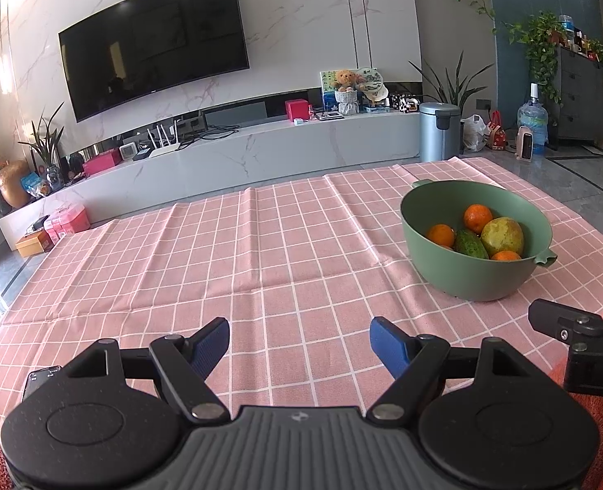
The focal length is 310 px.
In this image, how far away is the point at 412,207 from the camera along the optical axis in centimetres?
37.8

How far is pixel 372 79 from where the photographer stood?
5.770 ft

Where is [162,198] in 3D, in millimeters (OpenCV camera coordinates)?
(-875, -296, 1770)

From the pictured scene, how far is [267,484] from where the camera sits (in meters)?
0.041

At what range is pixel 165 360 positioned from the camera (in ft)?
0.263

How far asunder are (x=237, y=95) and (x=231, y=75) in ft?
0.472

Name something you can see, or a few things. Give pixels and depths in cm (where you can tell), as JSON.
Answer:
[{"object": "bowl", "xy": [477, 276], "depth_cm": 26.2}, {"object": "phone", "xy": [39, 379]}]

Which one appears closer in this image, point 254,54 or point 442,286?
point 442,286

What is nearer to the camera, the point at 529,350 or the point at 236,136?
the point at 529,350

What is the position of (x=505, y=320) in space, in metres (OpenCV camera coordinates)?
(0.225, 0.083, 0.276)

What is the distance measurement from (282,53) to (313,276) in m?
1.775

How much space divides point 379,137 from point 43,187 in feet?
7.695

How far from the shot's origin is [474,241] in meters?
0.320

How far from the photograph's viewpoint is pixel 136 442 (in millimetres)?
45

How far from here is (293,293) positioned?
0.367 metres

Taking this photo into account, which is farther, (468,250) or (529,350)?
(468,250)

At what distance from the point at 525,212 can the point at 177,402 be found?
1.408 feet

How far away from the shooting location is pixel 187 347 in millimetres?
98
